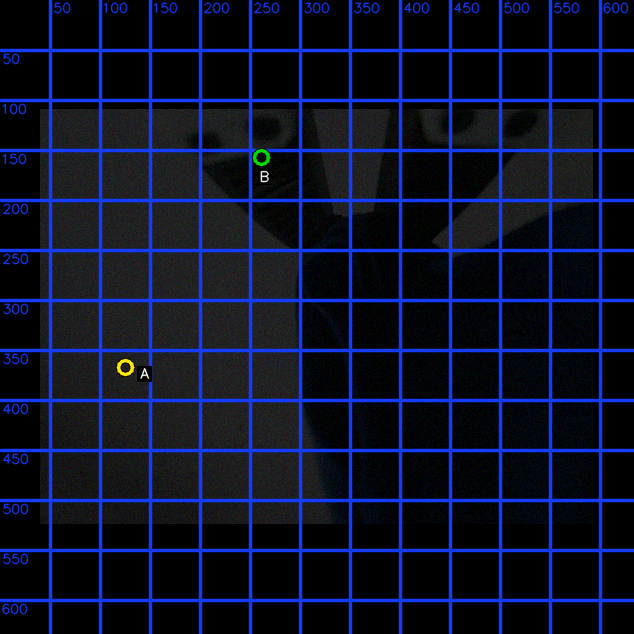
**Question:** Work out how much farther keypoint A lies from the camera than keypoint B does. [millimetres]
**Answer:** 457 mm

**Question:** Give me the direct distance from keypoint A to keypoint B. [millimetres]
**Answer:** 534 mm

